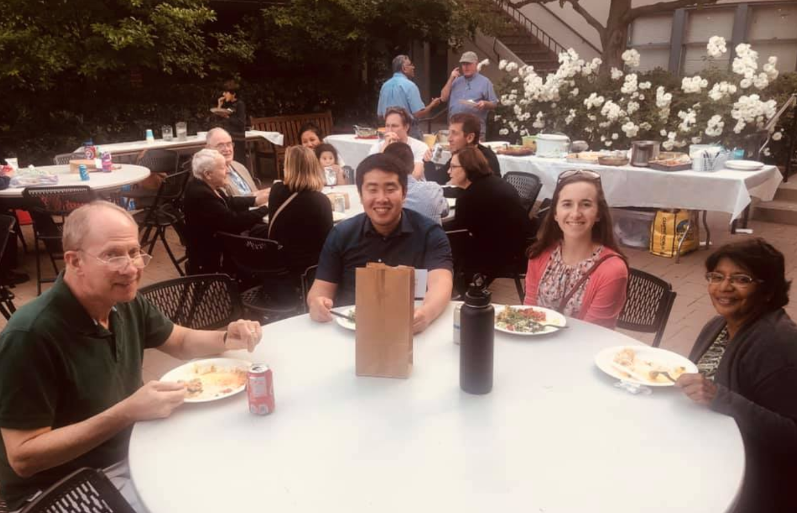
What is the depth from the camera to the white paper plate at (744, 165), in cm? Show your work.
Opposite edges: (724, 163), (763, 166)
Physical size across the view ≈ 35.6 cm
Apparent size = √((763 - 724)² + (166 - 163)²) = 39 px
Focal length ≈ 620 px
Distance = focal length × physical size / apparent size = 620 × 35.6 / 39 = 565.9 cm
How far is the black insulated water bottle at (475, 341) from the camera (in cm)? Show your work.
Opposite edges: (477, 274), (475, 394)
Physical size across the view ≈ 31.8 cm
Apparent size = √((477 - 475)² + (394 - 274)²) = 120 px
Distance = focal length × physical size / apparent size = 620 × 31.8 / 120 = 164.3 cm
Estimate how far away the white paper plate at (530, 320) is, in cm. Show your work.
Opposite edges: (494, 320), (566, 320)
Physical size across the view ≈ 24.7 cm
Apparent size = 566 - 494 = 72 px
Distance = focal length × physical size / apparent size = 620 × 24.7 / 72 = 212.7 cm
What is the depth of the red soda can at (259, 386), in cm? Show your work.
Opposite edges: (257, 364), (262, 415)
Physical size across the view ≈ 13.2 cm
Apparent size = √((262 - 257)² + (415 - 364)²) = 51 px
Distance = focal length × physical size / apparent size = 620 × 13.2 / 51 = 160.5 cm
